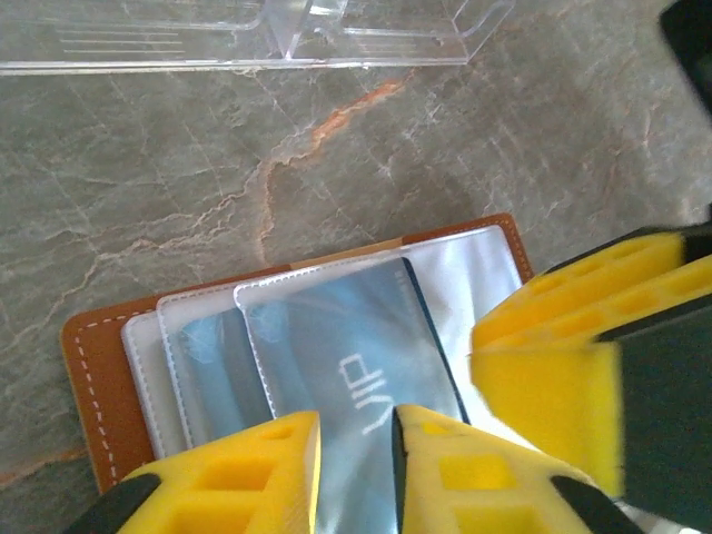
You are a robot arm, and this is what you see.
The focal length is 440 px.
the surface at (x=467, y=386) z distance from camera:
0.14 meters
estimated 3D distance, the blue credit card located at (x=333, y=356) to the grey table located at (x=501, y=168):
0.13 meters
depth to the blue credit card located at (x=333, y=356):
0.12 meters
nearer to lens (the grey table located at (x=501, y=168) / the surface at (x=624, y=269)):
The surface at (x=624, y=269)
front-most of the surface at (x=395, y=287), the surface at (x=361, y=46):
The surface at (x=395, y=287)
